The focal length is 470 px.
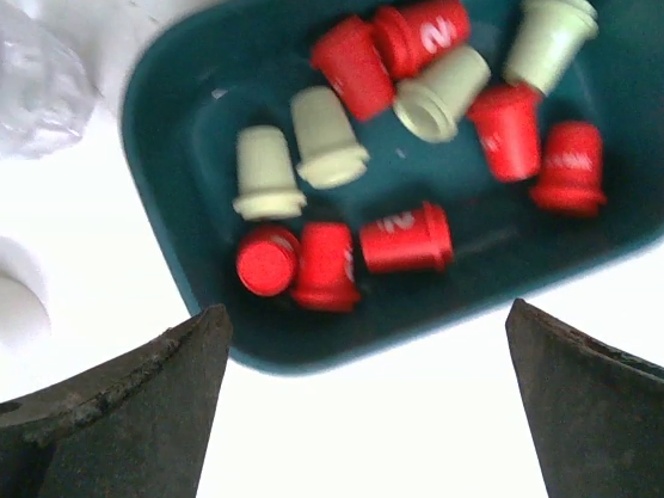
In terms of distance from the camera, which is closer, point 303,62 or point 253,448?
point 303,62

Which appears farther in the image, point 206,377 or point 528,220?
point 528,220

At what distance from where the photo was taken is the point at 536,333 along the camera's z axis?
0.112 m

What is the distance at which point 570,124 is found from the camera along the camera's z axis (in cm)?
23.9

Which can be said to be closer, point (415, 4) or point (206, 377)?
point (206, 377)

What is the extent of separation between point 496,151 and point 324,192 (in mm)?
93

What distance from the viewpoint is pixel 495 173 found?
0.247 m

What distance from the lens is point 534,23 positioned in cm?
22.9

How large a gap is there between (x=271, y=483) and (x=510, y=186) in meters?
0.226

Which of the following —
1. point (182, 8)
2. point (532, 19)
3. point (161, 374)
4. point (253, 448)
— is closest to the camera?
point (161, 374)

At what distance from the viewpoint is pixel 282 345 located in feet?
0.747

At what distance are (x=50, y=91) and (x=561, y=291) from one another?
0.286 metres

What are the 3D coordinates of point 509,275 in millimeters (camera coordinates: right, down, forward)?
(86, 13, 225)

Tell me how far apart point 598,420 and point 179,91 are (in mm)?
217

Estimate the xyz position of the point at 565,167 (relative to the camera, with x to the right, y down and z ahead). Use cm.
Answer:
(11.9, -4.1, 23.5)

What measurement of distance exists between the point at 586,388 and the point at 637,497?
0.066 feet

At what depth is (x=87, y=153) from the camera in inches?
10.29

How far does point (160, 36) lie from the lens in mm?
193

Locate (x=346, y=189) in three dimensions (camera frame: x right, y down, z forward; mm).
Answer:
(8, -33, 261)

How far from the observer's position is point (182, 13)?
253mm

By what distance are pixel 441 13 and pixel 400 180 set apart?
86mm

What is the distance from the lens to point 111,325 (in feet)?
0.896

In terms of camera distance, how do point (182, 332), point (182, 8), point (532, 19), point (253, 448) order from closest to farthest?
point (182, 332), point (532, 19), point (182, 8), point (253, 448)
